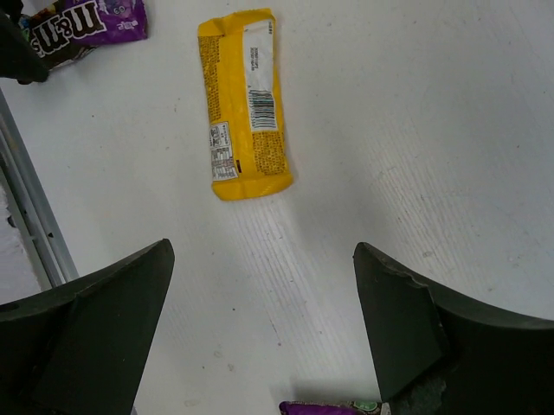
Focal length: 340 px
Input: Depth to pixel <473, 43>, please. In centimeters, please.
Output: 22.4
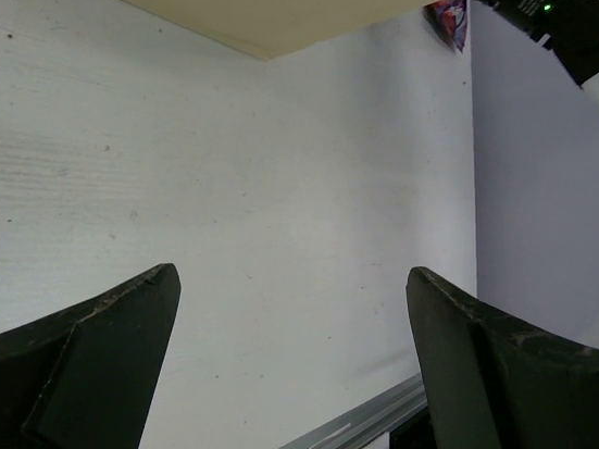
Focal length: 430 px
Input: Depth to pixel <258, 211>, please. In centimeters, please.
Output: 36.4
